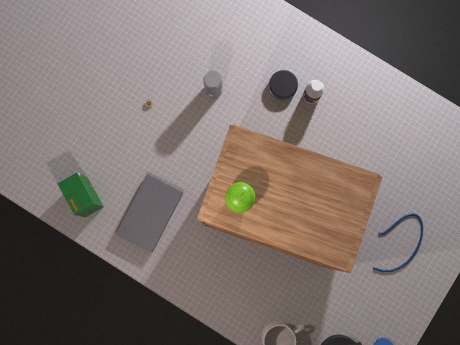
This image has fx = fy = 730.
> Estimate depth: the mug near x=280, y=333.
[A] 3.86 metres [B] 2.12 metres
[B]
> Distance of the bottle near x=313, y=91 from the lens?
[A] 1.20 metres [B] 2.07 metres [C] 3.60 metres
[B]
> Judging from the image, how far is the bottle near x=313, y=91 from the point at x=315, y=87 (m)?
0.02 metres
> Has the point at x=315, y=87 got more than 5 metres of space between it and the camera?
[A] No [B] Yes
[A]
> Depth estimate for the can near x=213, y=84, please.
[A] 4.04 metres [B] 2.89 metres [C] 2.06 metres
[C]
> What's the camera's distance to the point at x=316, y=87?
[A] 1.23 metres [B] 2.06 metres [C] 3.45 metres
[B]
